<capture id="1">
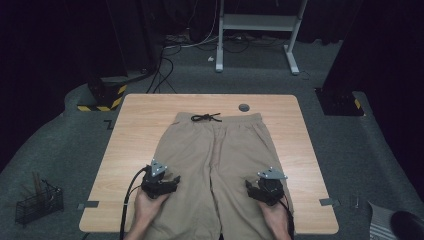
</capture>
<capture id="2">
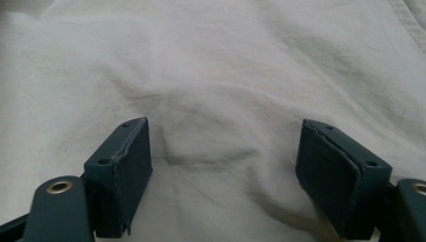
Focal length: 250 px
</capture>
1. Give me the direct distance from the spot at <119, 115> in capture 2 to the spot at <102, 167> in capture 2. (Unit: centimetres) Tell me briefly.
Around 6.8cm, point to point.
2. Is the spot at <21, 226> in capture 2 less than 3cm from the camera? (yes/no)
No.
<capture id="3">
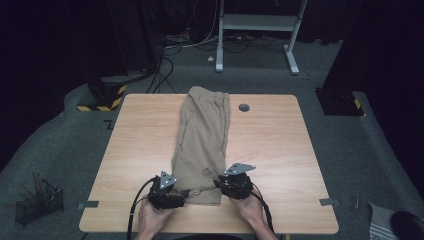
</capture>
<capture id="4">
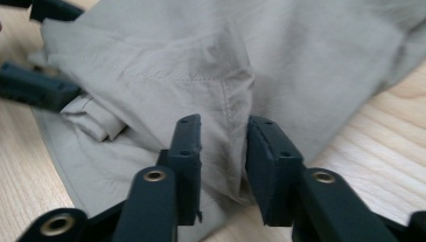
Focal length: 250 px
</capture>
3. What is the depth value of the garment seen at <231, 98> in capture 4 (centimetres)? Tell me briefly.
Roughly 10.4cm from the viewpoint.
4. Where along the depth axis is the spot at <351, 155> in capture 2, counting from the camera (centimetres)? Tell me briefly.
Looks like 7.3cm.
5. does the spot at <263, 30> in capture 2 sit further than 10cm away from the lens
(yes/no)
Yes.
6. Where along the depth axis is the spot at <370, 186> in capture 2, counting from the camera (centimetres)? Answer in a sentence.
It's about 6.8cm away.
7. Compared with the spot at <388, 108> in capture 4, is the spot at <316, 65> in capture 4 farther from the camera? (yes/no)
No.
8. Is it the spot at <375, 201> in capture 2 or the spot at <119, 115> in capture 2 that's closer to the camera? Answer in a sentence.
It's the spot at <375, 201> in capture 2.
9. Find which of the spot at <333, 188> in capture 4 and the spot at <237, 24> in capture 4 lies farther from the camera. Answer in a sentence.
My answer is the spot at <237, 24> in capture 4.
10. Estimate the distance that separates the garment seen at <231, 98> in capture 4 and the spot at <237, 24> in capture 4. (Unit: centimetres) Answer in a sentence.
My estimate is 5.2cm.
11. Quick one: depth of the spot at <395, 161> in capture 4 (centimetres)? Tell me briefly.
12.8cm or so.
